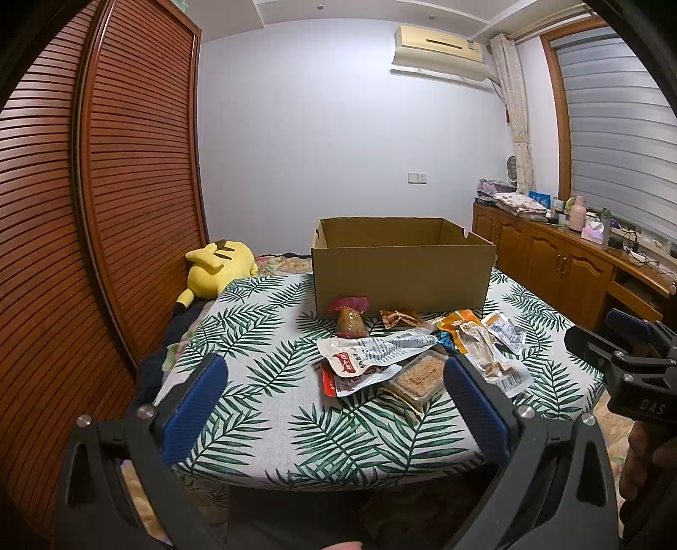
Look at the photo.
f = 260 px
[request] What's the camera's distance to the surface at (447, 99)? Measure in cm.
[reply] I'd estimate 176.0 centimetres.
[request] Relative to the camera, is the surface at (453, 363) farther off than the surface at (372, 271)? Write 1 for yes and 0 for no.
[reply] 0
[request] How much more remote from the camera is the surface at (492, 221) than the surface at (379, 329)? Measure in cm.
[reply] The gap is 149.3 centimetres.
